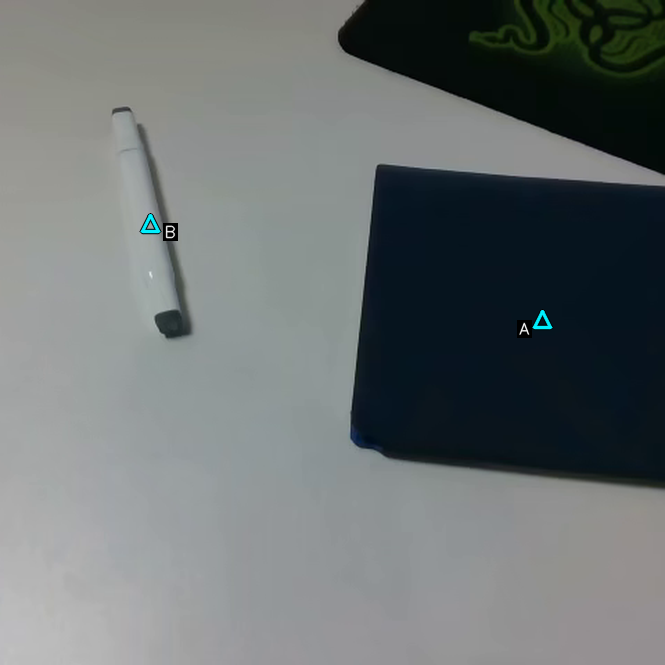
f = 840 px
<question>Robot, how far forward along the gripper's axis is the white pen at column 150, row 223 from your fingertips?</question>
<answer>~314 millimetres</answer>
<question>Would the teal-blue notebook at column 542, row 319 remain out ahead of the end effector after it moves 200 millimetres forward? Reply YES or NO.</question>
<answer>YES</answer>
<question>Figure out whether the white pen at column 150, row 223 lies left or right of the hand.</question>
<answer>left</answer>
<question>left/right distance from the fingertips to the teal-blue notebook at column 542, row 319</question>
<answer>right 113 millimetres</answer>
